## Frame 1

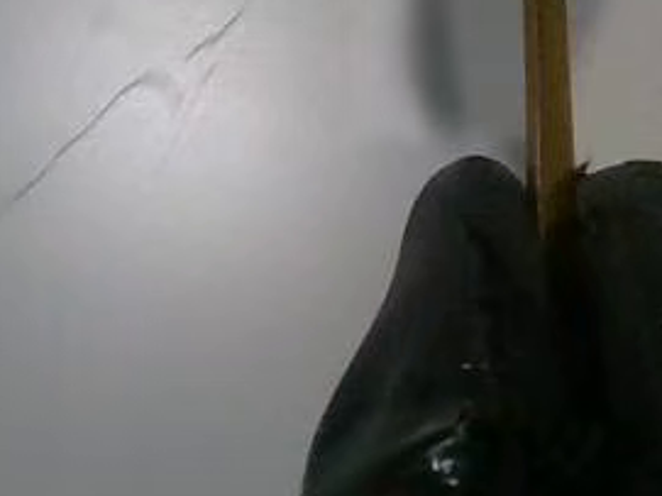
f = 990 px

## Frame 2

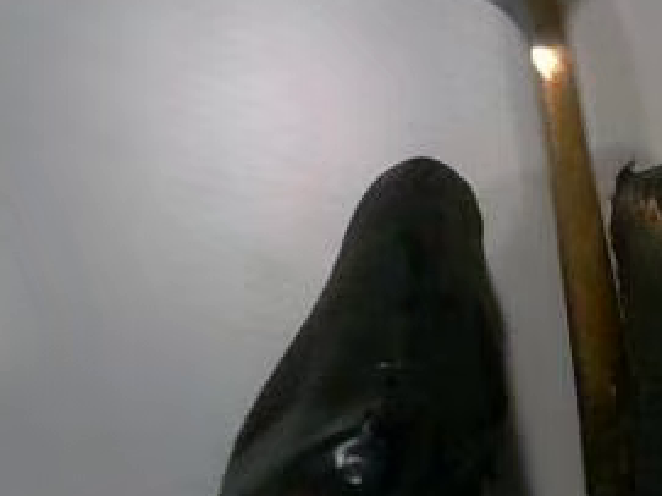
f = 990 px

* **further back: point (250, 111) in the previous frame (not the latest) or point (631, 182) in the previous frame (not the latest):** point (250, 111) in the previous frame (not the latest)
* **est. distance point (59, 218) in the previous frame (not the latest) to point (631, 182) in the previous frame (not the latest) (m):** 0.068
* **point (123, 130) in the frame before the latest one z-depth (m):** 0.126
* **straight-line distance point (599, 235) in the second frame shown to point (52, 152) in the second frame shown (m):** 0.064
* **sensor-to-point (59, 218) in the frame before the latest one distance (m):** 0.125
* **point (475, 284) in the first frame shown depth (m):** 0.073
